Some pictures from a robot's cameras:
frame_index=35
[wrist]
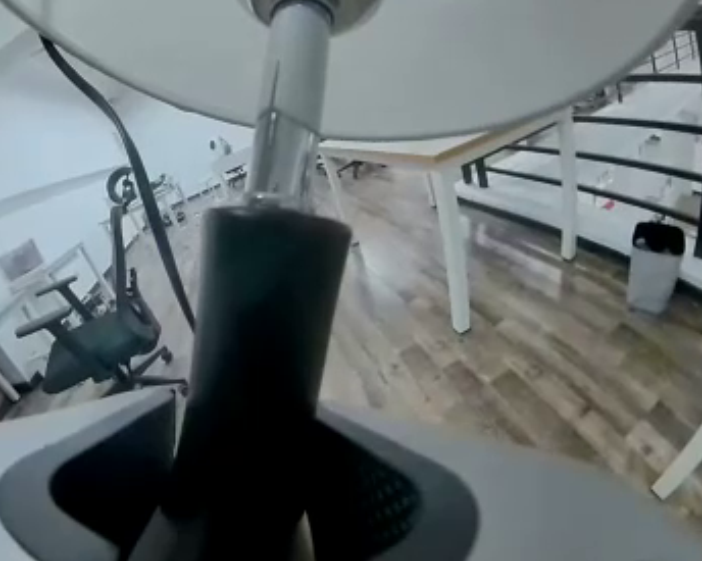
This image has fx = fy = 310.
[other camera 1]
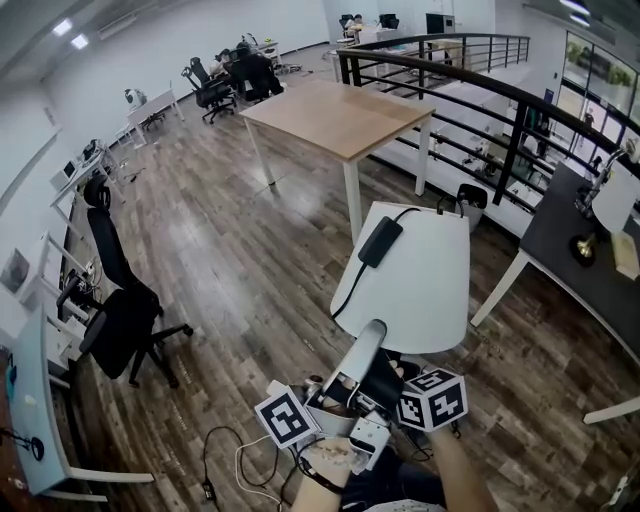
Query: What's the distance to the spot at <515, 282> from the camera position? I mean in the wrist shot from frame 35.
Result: I'd say 1.47 m.
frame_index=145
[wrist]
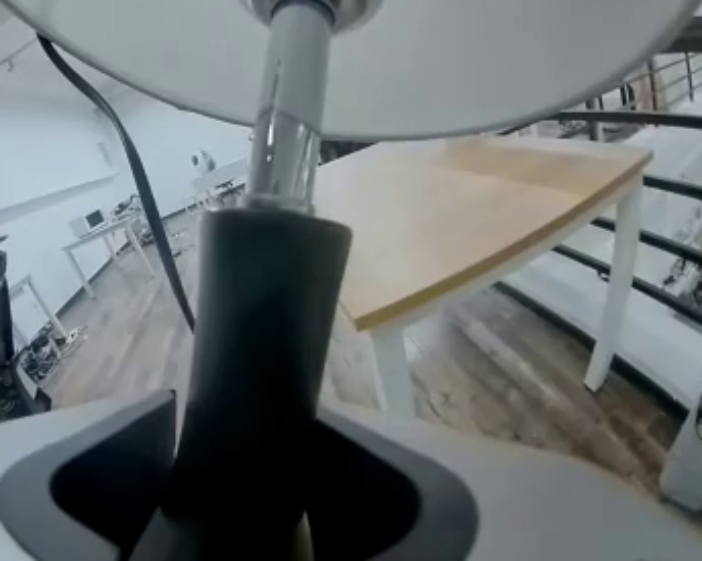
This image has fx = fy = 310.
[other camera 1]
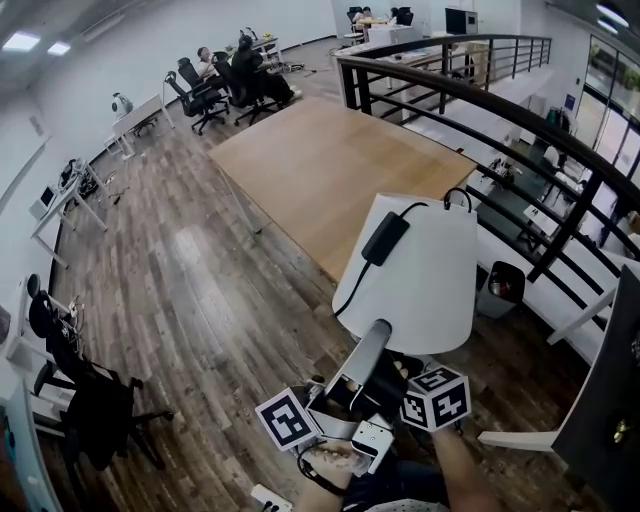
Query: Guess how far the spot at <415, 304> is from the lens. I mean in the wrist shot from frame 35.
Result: Approximately 1.55 m.
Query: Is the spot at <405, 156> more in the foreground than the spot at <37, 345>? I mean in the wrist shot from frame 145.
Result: Yes.
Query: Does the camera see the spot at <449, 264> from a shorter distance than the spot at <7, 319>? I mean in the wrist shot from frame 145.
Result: Yes.
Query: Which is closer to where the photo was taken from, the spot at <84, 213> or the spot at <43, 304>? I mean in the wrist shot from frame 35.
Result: Closer: the spot at <43, 304>
